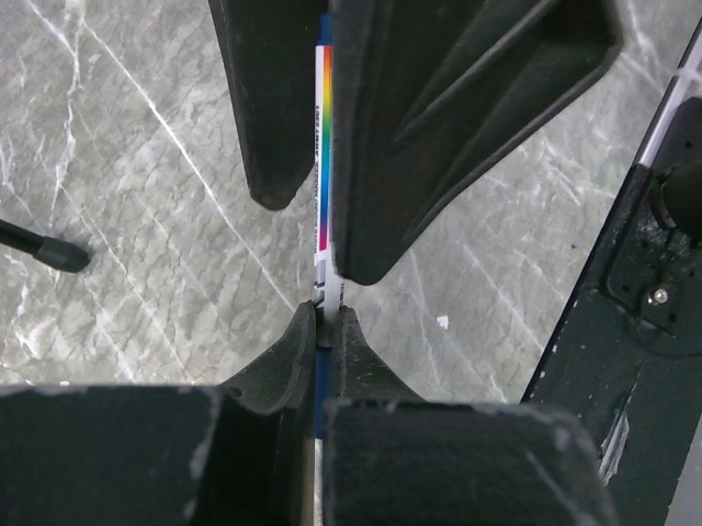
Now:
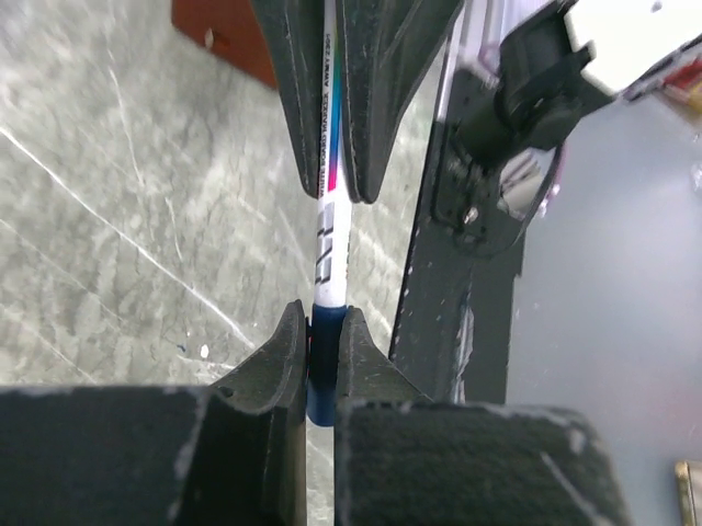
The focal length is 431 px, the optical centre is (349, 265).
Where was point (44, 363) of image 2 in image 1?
[161, 359]
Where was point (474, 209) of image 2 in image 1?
[662, 291]
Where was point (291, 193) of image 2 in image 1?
[428, 234]
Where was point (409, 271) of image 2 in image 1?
[552, 349]
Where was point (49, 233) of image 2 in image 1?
[191, 241]
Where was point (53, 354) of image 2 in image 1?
[169, 353]
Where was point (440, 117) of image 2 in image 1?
[643, 163]
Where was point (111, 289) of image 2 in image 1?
[229, 303]
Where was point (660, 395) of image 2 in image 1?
out of view
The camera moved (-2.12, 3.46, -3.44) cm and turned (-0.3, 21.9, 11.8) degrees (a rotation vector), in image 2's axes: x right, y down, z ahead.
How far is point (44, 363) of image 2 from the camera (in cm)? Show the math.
Same point in image 1: (161, 359)
Lens distortion: small
Without the rotation = (161, 359) rotated by (0.3, -21.9, -11.8) degrees = (-53, 451)
Parallax in x = -53 - 44 = -97 px
Pixels from centre = -53 - 349 = -402 px
Depth = (focal length * move right - pixels from centre * move ahead) / parallax = (431 * (-2.12) - (-402) * (-3.44)) / (-97) = (-913.72 - 1382.88) / (-97) = -2296.6 / (-97) = 23.7 cm
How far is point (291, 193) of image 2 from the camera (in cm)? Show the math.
Same point in image 1: (428, 234)
Lens distortion: small
Without the rotation = (428, 234) rotated by (0.3, -21.9, -11.8) degrees = (254, 233)
Parallax in y = 233 - 193 = 40 px
Pixels from centre = 233 - 265 = -32 px
Depth = (focal length * move down - pixels from centre * move ahead) / parallax = (431 * 3.46 - (-32) * (-3.44)) / 40 = (1491.26 - 110.08) / 40 = 1381.18 / 40 = 34.5 cm
